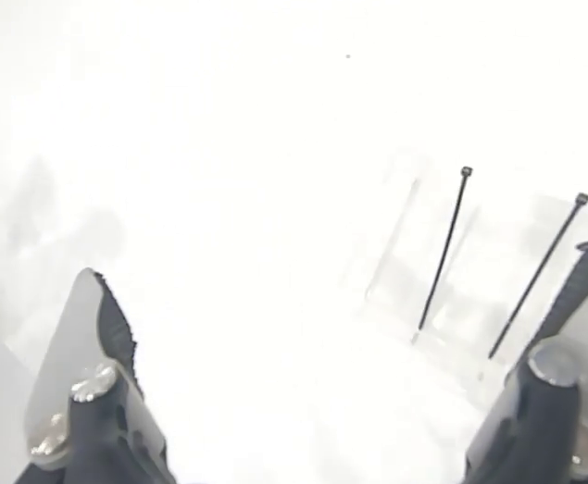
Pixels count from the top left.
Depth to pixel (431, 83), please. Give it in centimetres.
24.9
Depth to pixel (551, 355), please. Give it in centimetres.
6.9
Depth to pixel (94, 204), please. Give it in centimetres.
39.7
